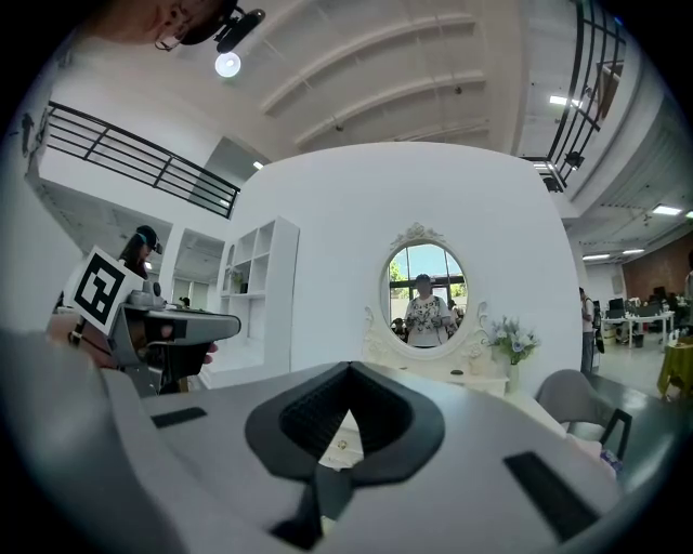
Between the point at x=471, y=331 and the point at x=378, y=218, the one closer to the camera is the point at x=471, y=331.
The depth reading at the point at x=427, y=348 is 72.8 cm.
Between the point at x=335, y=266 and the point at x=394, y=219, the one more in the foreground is the point at x=394, y=219.
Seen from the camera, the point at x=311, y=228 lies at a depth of 128.9 cm.
